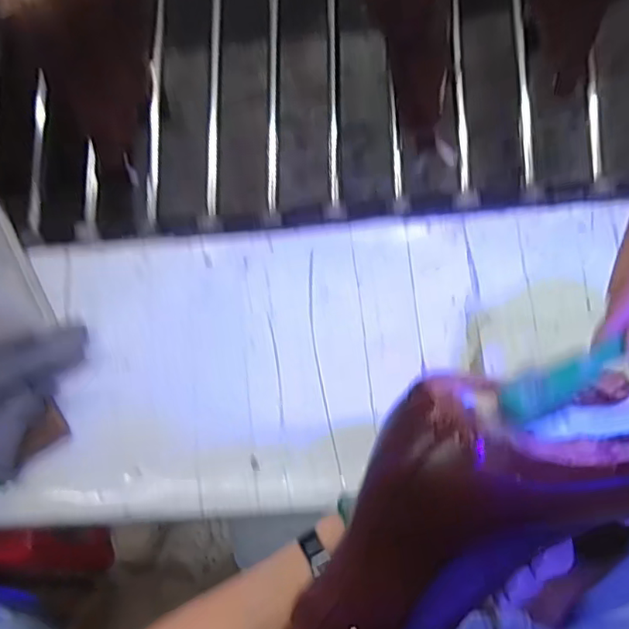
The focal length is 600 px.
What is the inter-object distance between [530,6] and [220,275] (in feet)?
1.242

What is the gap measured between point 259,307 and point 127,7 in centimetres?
31.9

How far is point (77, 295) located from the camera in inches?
20.69

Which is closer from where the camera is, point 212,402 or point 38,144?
point 212,402

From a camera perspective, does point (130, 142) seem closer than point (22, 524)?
No

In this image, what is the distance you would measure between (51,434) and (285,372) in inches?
7.75

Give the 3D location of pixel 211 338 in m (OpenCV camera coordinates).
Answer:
(-0.084, 0.025, 0.501)

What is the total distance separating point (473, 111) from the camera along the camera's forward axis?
77.1 cm

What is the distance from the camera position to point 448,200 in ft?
1.826

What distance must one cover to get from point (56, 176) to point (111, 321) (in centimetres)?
19.1

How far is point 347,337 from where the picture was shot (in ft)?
1.591

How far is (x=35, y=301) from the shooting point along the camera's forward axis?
1.679 ft

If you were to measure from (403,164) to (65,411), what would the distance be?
369 mm

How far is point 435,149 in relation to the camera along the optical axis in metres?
0.573

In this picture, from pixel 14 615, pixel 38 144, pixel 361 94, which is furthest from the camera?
pixel 361 94

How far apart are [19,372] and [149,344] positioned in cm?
10.3

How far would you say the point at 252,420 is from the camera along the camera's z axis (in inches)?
18.53

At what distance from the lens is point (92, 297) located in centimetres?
52.0

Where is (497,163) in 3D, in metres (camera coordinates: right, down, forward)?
(0.218, -0.170, 0.741)

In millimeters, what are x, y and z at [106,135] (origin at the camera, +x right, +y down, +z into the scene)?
(-193, -158, 605)

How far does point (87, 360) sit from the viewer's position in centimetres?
50.0

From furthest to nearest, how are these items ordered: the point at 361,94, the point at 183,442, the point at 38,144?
the point at 361,94 → the point at 38,144 → the point at 183,442

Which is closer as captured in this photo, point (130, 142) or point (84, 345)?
point (84, 345)
